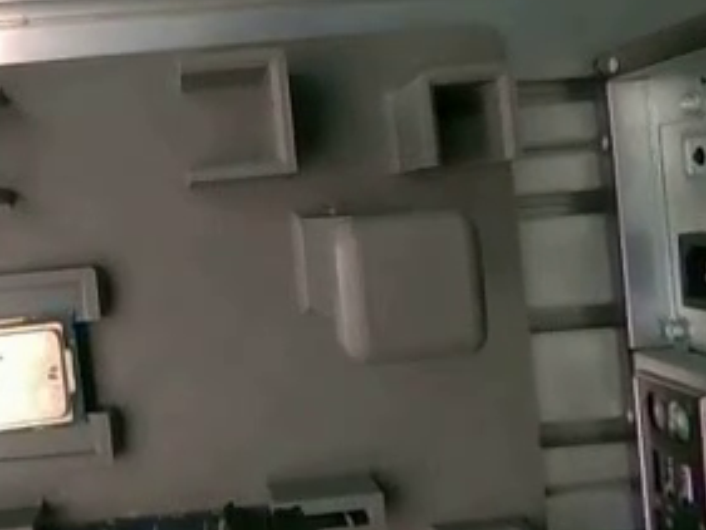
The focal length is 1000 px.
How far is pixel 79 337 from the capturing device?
1.079 feet

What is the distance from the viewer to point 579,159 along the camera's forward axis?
36.1 centimetres

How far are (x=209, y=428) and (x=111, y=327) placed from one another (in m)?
0.05

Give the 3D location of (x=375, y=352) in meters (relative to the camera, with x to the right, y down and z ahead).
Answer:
(0.004, 0.017, 0.204)

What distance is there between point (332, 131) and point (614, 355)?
126 mm

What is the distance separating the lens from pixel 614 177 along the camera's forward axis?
35.7 centimetres

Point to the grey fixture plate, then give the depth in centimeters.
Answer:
(204,234), 33.5 centimeters

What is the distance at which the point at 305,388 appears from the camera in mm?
343

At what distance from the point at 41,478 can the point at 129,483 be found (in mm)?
30

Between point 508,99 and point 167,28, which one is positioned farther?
point 167,28

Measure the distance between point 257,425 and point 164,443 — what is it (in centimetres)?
3.2

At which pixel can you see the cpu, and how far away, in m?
[21, 375], 0.314 m

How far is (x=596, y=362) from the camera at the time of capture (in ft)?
1.20

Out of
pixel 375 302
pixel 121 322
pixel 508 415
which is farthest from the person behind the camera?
pixel 508 415

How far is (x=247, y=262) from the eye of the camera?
1.107 feet

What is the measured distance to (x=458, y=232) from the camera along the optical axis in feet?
0.67

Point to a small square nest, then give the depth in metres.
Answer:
(21, 300), 0.317 metres

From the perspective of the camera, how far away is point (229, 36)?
33.9 centimetres

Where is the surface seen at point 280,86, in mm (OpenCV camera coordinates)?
(-22, -54, 297)

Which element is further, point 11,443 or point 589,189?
point 589,189
